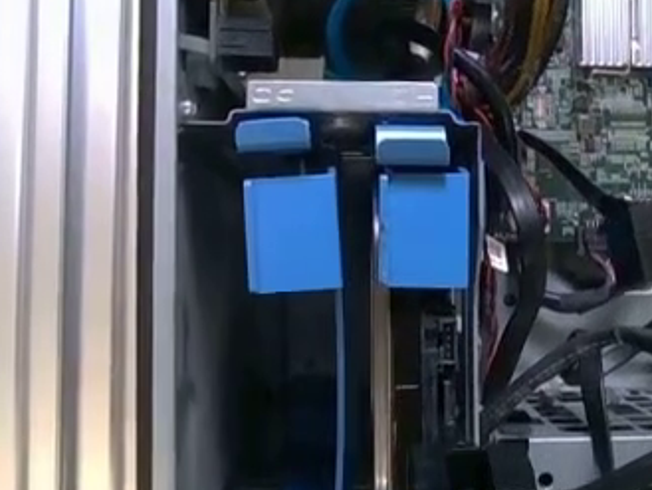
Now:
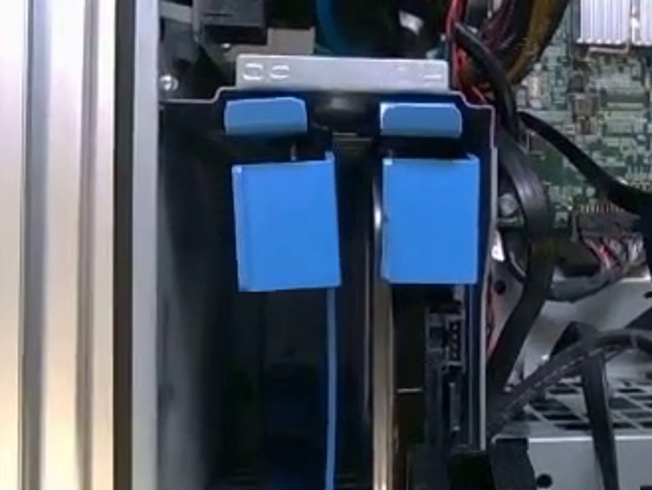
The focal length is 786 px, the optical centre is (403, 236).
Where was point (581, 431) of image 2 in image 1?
[581, 432]
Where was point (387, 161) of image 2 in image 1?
[383, 175]
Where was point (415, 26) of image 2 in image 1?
[424, 53]
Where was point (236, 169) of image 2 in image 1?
[247, 183]
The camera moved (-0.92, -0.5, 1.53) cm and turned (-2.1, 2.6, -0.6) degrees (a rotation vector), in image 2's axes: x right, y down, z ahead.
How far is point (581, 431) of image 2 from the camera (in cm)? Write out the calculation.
In image 1: (581, 432)
Lens distortion: small
Without the rotation = (581, 432) rotated by (2.1, -2.6, 0.6) degrees = (541, 402)
Shift in x = 541 − 581 = -40 px
Pixels from centre = 541 − 403 = 138 px
Depth = (focal length × move right − pixels from centre × move ahead) / shift = (786 × (-0.92) − 138 × 1.53) / (-40) = (-723.12 − 211.14) / (-40) = -934.26 / (-40) = 23.4 cm
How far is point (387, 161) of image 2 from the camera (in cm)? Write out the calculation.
In image 1: (383, 175)
Lens distortion: small
Without the rotation = (383, 175) rotated by (2.1, -2.6, 0.6) degrees = (348, 145)
Shift in x = 348 − 387 = -39 px
Pixels from centre = 348 − 403 = -55 px
Depth = (focal length × move right − pixels from centre × move ahead) / shift = (786 × (-0.92) − (-55) × 1.53) / (-39) = (-723.12 − (-84.15)) / (-39) = -638.97 / (-39) = 16.4 cm
